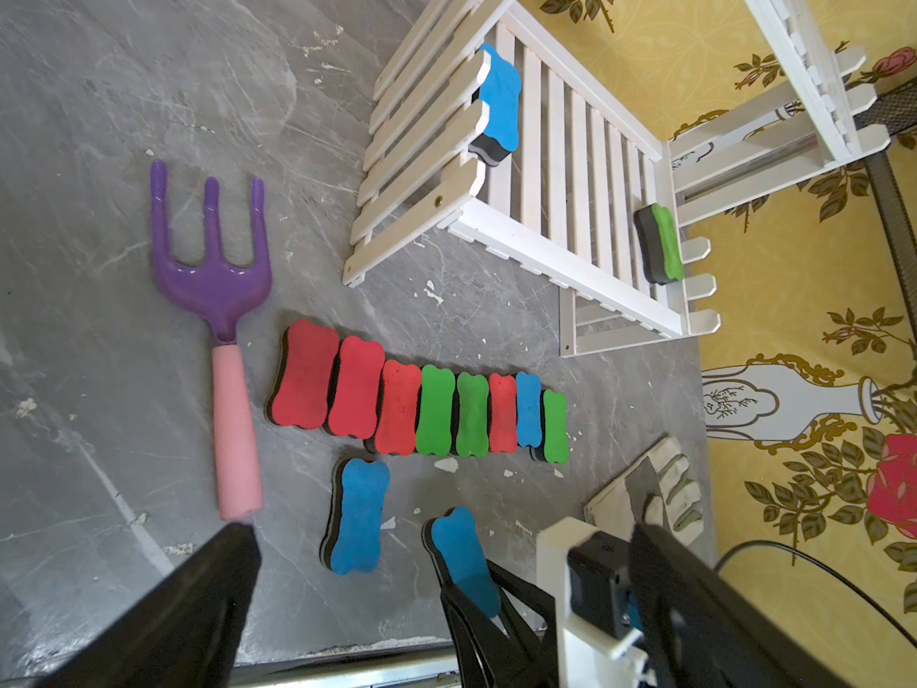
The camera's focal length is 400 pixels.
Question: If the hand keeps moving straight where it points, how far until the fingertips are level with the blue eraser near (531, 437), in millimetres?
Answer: 251 mm

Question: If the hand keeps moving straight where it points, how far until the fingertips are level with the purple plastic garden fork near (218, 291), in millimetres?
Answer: 190 mm

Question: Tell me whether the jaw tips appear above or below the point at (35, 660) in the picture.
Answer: above

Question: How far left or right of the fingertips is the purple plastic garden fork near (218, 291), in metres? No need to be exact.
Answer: 0.15 m left

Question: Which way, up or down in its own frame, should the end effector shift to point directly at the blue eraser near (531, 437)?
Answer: down

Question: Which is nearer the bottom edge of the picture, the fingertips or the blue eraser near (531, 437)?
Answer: the fingertips

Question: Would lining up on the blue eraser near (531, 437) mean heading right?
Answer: yep

